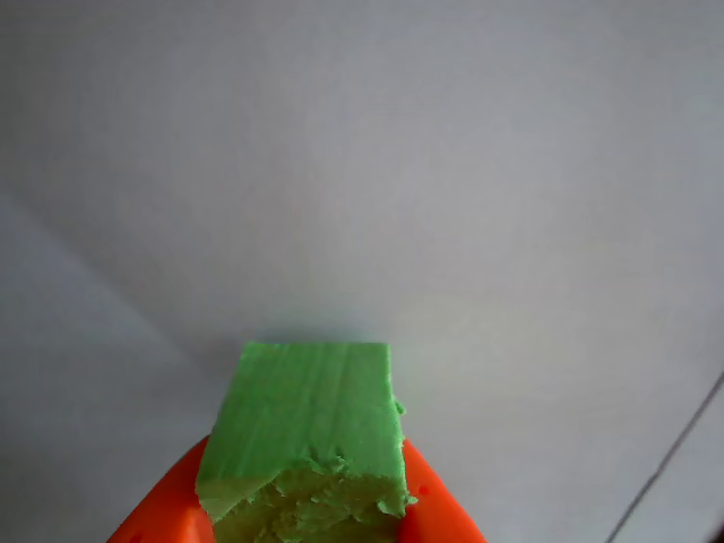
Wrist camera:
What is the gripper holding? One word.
Block
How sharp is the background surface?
Blurry and dim
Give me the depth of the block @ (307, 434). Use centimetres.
6.9
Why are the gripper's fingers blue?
The fingers aren't blue; they are orange-red.
